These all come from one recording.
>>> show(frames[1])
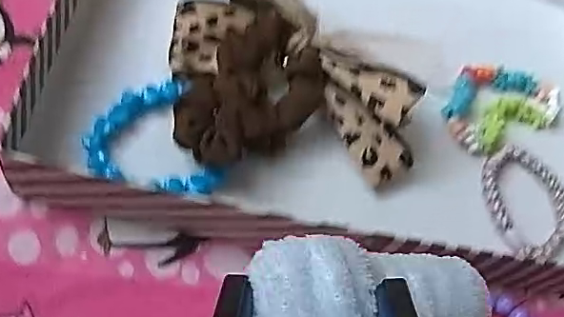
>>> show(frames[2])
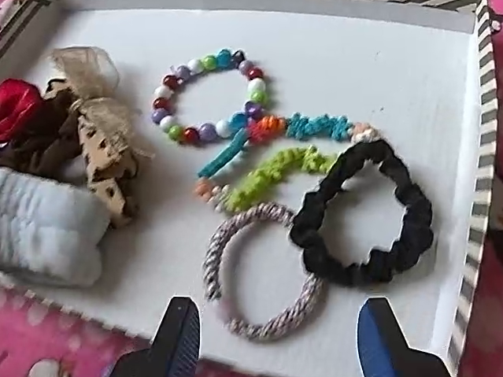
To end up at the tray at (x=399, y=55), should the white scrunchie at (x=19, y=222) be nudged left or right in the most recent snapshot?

Right.

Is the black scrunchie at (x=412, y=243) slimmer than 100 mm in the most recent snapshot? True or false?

True.

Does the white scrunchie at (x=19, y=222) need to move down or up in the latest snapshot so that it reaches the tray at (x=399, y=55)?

Up.

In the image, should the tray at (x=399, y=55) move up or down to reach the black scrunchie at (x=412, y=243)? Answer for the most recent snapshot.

Down.

